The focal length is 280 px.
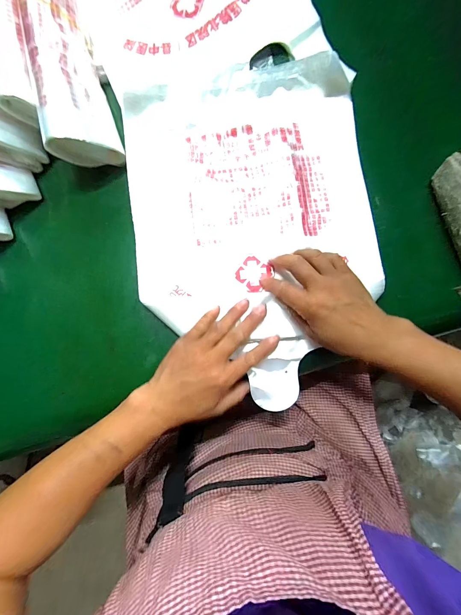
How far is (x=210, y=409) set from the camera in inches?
12.18

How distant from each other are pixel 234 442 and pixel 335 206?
1.167 feet

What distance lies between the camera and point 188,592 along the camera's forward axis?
17.9 centimetres

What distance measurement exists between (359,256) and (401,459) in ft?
3.008

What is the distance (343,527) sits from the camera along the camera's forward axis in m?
0.221

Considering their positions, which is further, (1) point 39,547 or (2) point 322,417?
(2) point 322,417

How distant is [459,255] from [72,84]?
0.502m

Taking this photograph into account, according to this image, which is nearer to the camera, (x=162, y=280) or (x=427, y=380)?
(x=427, y=380)

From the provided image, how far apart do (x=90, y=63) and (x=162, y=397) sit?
1.483 ft

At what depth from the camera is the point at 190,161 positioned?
1.202 ft

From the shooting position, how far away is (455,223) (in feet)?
1.066

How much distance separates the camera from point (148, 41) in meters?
0.387

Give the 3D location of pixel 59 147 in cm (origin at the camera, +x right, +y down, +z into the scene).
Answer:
(-20.3, -18.9, 33.2)

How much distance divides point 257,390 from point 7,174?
16.18 inches

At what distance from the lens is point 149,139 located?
1.200ft

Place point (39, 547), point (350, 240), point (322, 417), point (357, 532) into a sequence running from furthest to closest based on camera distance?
point (322, 417) > point (350, 240) > point (39, 547) > point (357, 532)

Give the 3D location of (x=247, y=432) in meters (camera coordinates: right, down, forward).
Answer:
(0.026, 0.189, 0.426)

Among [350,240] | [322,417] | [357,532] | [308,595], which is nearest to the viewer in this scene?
[308,595]

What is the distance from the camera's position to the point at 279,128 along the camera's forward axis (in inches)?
14.26

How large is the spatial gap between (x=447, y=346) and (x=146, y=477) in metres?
0.441

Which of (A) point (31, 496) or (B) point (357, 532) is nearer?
(B) point (357, 532)

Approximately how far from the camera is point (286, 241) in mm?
348

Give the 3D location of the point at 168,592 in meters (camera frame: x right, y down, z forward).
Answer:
(-0.040, 0.186, 0.183)
